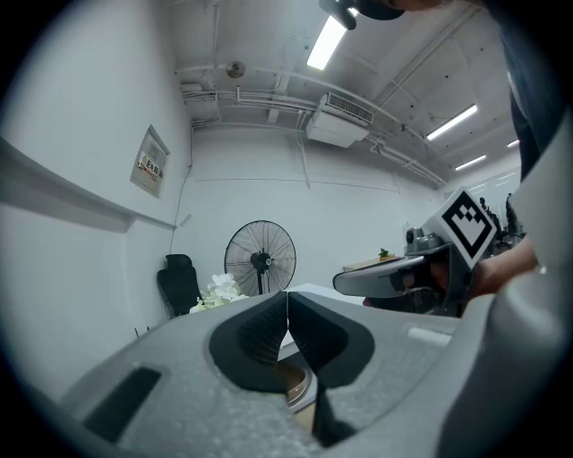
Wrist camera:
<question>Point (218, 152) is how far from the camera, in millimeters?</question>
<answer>1741</answer>
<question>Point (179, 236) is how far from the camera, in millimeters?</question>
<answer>1421</answer>
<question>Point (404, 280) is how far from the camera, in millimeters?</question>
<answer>96</answer>
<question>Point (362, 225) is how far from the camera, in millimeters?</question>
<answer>2249</answer>
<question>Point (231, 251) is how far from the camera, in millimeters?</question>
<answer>1070</answer>
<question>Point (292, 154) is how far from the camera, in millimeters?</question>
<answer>2083</answer>
